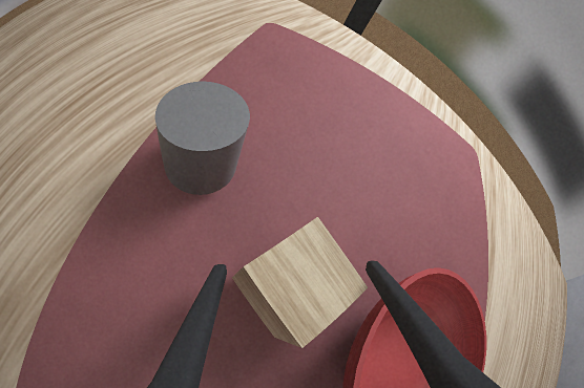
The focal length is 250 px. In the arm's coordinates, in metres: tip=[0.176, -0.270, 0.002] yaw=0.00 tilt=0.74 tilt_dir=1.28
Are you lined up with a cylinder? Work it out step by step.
Cylinder: at (201, 135)
Spot straight below the gripper: (281, 276)
Error right in the picture ≈ -0.045 m
Error up in the picture ≈ 0.048 m
Picture right, in the arm's axes = (cos(yaw), sin(yaw)) = (cos(0.00), sin(0.00)) = (1.000, 0.000)
Picture up, in the arm's axes = (-sin(yaw), cos(yaw)) = (0.000, 1.000)
Move = error right × picture right + error up × picture up = -0.045 × (1.000, 0.000) + 0.048 × (0.000, 1.000) = (-0.045, 0.048) m
Goal = tip + move = (0.176, -0.270) + (-0.045, 0.048) = (0.131, -0.222) m
Length of the move = √((-0.045)² + 0.048²) = 0.066 m
Lined up (within 0.02 m)? 0.066 ≥ 0.02, so no
